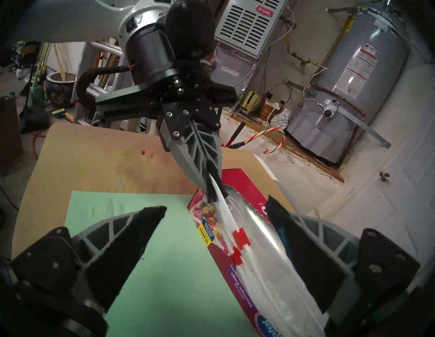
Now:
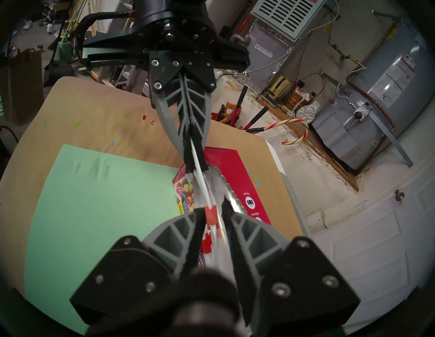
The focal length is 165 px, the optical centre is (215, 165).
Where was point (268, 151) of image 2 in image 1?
[258, 163]
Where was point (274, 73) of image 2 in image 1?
[243, 90]
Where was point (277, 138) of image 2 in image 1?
[258, 149]
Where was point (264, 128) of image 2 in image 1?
[245, 142]
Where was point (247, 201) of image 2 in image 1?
[263, 210]
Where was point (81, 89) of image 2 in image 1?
[75, 133]
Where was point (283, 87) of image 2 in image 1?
[253, 101]
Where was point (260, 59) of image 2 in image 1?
[228, 79]
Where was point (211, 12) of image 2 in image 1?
hidden
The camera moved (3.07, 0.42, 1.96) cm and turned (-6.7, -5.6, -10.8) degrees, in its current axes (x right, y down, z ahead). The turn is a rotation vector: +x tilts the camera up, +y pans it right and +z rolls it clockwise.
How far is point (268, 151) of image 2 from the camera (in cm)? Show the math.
In image 1: (258, 163)
Lens distortion: small
Without the rotation = (258, 163) rotated by (6.7, 5.6, 10.8) degrees = (277, 153)
Shift in x = 277 - 268 = 9 px, too small to triangulate
Estimated depth ~ 41.3 cm
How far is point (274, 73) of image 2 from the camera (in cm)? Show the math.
In image 1: (243, 90)
Lens distortion: too large to triangulate
Estimated depth ~ 122.4 cm
